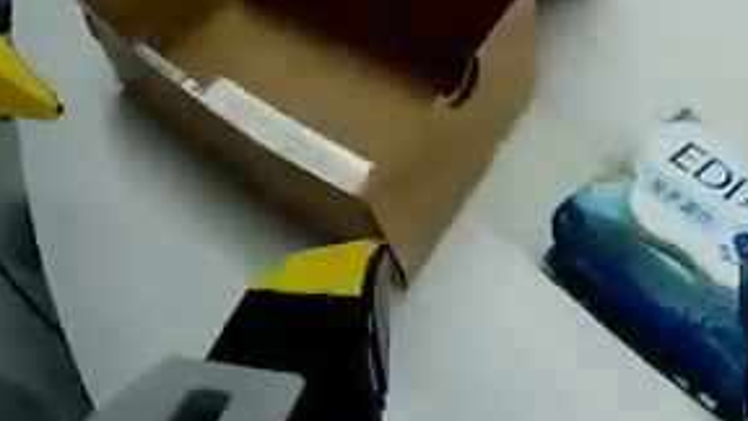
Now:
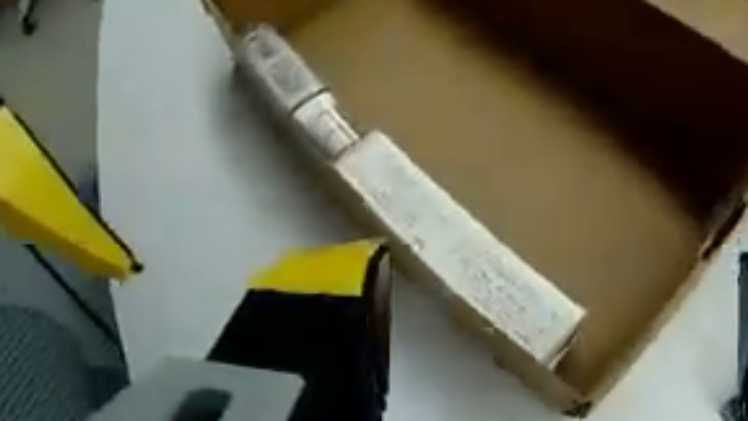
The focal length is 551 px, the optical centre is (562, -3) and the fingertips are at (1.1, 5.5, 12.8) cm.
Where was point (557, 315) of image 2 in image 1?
[349, 172]
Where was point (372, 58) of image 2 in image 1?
[231, 64]
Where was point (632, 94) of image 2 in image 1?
[418, 31]
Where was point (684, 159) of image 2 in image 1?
[456, 64]
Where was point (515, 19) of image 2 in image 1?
[328, 1]
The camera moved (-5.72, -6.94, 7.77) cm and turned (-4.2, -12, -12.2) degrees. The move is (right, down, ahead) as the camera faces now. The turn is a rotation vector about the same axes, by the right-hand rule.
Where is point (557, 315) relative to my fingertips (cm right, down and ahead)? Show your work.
Match in image 1: (349, 172)
Lens distortion: too large to triangulate
Estimated depth ≈ 17.3 cm
Right of the camera ≈ -0.2 cm
Down from the camera ≈ 11.3 cm
Offset = (right, down, depth) - fingertips = (-0.2, 11.3, 17.3) - (1.1, 5.5, 12.8) = (-1.3, 5.8, 4.5) cm
Is that point where the fingertips would close? no
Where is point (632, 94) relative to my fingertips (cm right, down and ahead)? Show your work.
Match in image 1: (418, 31)
Lens distortion: small
Without the rotation = (418, 31) rotated by (4.2, 12, 12.2) degrees = (536, -28)
Shift in y = -28 - 94 = -122 px
Pixels from centre = -28 - (-3) = -25 px
Depth = (focal length × move down - pixels from centre × move ahead) / shift = (551 × (-6.94) - (-25) × 7.77) / (-122) = (-3823.94 - (-194.25)) / (-122) = -3629.69 / (-122) = 29.8 cm
Right of the camera = (x - centre x) × depth / focal length = (632 - 562) × 29.8 / 551 = 3.8 cm
Down from the camera = (y - centre y) × depth / focal length = (94 - (-3)) × 29.8 / 551 = 5.2 cm
Offset = (right, down, depth) - fingertips = (3.8, 5.2, 29.8) - (1.1, 5.5, 12.8) = (2.7, -0.3, 17.0) cm
Is that point where the fingertips would close? no
